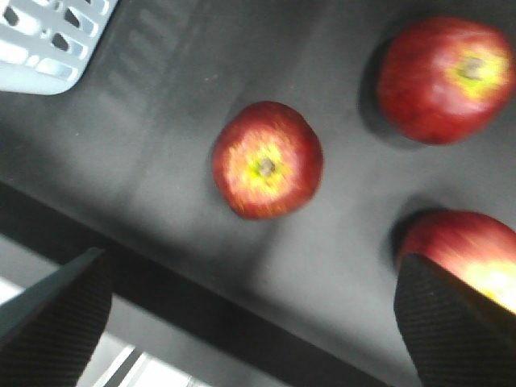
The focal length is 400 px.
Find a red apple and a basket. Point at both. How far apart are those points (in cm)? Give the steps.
Red apple: pixel (448, 72), depth ~ 22.8 cm
Basket: pixel (49, 36), depth ~ 23.1 cm
Gap in the image plane ~ 22.6 cm
Depth gap = 23.1 - 22.8 = 0.3 cm
Straight-line distance = sqrt(gap in the image plane**2 + depth gap**2) = sqrt(22.6**2 + 0.3**2) = 22.6 cm
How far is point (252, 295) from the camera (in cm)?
31.3
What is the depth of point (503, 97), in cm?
23.4
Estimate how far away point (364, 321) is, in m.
0.313
